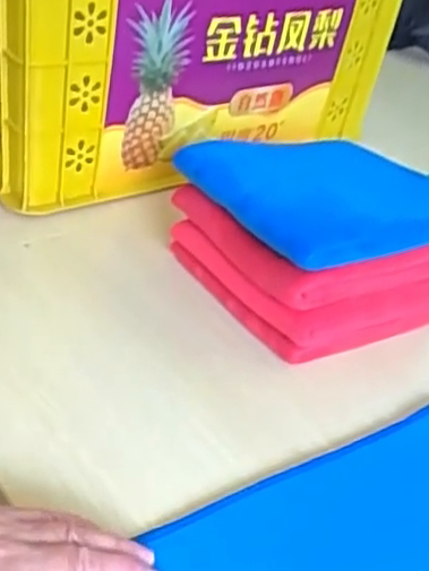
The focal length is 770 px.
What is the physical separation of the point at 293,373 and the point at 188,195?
0.171 meters

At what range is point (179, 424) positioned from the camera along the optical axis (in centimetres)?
51.3

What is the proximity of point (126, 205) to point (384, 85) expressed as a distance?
70.5 cm

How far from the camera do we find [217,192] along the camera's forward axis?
59.4 cm

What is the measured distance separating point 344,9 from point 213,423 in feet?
1.755

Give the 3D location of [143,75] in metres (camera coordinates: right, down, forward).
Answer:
(-0.065, -0.190, 0.704)

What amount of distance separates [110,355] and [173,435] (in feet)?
0.320

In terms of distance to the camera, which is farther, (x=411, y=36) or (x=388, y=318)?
(x=411, y=36)

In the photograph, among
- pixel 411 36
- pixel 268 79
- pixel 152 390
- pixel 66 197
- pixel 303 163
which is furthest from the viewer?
pixel 411 36

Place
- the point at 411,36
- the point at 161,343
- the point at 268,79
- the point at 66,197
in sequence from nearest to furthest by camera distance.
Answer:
the point at 161,343 → the point at 66,197 → the point at 268,79 → the point at 411,36

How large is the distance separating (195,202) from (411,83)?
81.9 cm

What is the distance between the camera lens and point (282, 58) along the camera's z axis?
828 mm

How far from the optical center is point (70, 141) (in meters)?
0.686

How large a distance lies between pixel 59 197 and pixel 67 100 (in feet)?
0.322

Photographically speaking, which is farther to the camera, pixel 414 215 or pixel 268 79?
pixel 268 79

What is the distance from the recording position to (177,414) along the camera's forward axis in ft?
1.713

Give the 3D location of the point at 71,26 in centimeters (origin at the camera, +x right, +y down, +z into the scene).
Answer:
(-12.1, -21.8, 65.4)

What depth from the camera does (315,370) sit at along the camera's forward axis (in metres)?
0.582

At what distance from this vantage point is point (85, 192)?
73.4 cm

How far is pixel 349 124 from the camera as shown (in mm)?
992

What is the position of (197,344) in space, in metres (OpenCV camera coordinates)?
(-0.014, 0.046, 0.598)

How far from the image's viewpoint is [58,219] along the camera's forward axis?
71.4 cm
